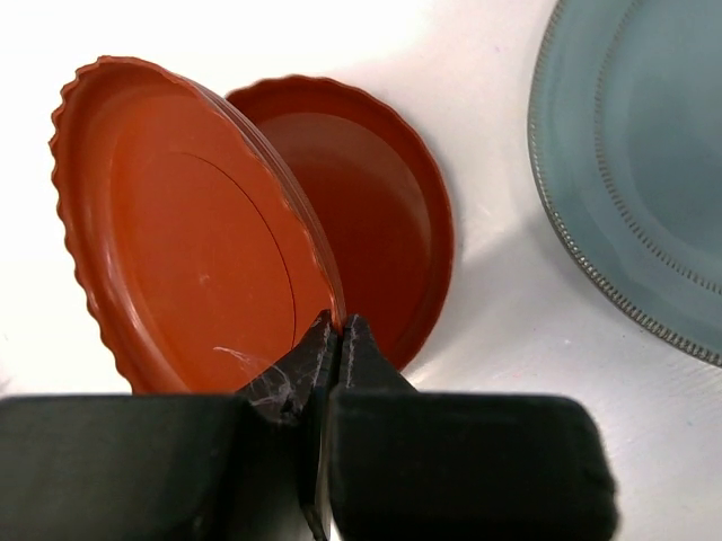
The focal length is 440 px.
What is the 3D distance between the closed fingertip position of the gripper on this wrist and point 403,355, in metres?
0.079

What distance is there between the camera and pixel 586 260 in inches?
7.39

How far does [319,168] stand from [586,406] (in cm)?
17.7

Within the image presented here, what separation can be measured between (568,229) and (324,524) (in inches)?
6.23

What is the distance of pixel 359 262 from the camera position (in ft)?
0.767

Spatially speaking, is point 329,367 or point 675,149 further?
point 675,149

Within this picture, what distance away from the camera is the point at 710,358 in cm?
17.5

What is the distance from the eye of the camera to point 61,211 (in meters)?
0.212

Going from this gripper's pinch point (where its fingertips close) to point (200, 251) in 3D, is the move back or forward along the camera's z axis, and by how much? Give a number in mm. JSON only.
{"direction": "forward", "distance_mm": 42}

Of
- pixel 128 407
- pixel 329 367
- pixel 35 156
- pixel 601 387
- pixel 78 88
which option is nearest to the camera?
pixel 128 407

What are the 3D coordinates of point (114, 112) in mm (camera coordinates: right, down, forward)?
(-98, -65, 174)

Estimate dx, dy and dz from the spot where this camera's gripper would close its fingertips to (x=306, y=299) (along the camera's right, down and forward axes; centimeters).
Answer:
(-1.3, -0.8, 0.7)

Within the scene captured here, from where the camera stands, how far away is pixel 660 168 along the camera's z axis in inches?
7.46

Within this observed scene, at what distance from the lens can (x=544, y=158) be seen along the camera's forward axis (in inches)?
7.55

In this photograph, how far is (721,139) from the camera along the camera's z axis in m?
0.184

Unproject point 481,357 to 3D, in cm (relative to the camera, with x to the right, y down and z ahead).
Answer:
(6.0, 4.1, 22.1)

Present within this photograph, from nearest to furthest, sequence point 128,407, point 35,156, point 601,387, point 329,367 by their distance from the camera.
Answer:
1. point 128,407
2. point 329,367
3. point 601,387
4. point 35,156

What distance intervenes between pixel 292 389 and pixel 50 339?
0.298 m

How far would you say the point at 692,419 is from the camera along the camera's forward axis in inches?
7.69

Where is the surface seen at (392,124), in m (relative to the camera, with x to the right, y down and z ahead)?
(0.015, -0.073, 0.216)

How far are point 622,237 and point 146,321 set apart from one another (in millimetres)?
235

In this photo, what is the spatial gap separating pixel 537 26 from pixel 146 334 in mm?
249

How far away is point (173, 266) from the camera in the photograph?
0.207 m

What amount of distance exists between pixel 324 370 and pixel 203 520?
0.207ft

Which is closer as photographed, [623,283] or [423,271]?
[623,283]

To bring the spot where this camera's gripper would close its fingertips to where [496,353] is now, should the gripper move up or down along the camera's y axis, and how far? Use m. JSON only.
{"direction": "down", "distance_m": 0.022}

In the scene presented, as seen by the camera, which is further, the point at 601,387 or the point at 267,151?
the point at 601,387
